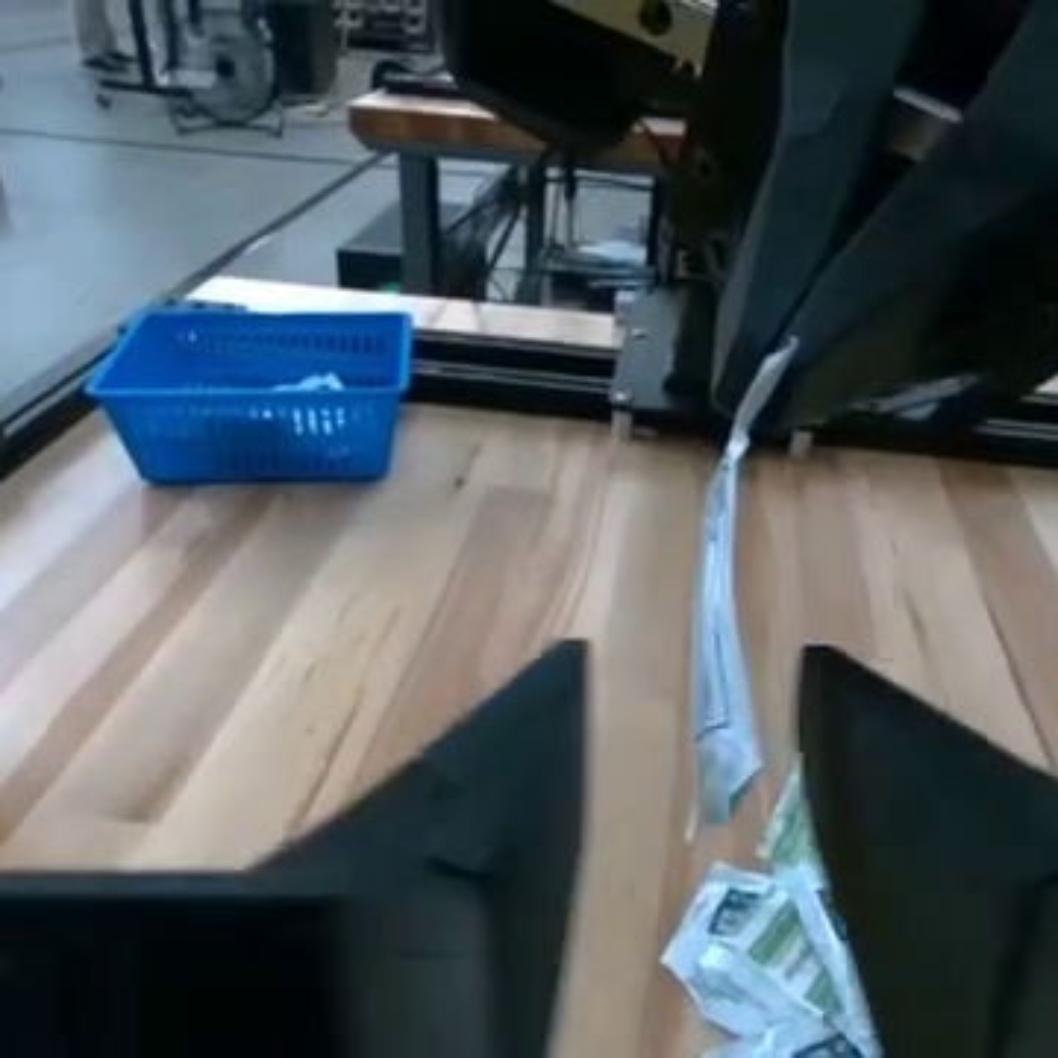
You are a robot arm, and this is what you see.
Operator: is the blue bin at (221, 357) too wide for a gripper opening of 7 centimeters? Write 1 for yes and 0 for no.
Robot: 1
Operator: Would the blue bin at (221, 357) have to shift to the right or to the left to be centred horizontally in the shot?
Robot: right
